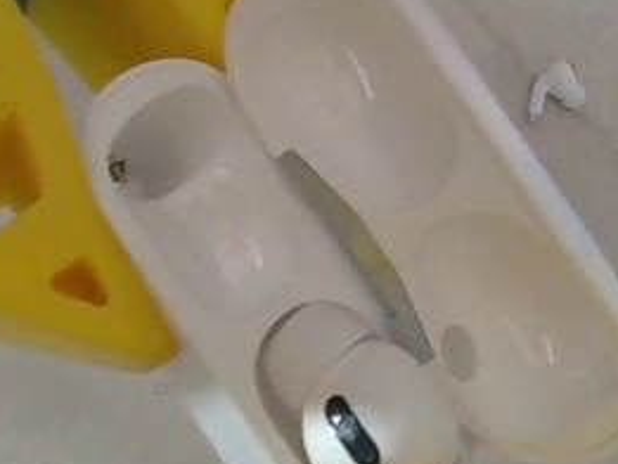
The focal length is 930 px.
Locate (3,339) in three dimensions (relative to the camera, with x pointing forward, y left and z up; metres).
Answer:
(0.102, 0.034, -0.012)

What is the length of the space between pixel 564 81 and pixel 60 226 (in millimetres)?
376

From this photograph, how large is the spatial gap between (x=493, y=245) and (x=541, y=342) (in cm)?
1.2

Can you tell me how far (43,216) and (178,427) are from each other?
0.29 meters

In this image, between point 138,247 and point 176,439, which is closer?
point 138,247

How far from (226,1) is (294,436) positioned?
0.156 ft

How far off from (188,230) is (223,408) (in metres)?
0.02

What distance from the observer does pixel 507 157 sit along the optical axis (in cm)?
9.1

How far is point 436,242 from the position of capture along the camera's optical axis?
9.8cm

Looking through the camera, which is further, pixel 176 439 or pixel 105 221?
pixel 176 439

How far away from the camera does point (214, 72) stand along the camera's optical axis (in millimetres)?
100

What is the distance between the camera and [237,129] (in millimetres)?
102

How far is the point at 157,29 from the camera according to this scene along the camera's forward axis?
10.8cm

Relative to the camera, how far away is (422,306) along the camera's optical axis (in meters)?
0.10

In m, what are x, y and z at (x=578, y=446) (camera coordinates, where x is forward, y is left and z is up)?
(0.098, -0.028, -0.022)

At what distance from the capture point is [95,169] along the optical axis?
0.10m

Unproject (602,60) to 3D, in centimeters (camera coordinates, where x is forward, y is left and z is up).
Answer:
(45.3, -14.2, 8.4)

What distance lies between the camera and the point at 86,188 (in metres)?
0.09

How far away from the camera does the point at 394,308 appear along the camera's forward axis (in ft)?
0.34

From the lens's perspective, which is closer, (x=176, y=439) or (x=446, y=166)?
(x=446, y=166)

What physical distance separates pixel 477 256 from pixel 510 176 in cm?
1.0
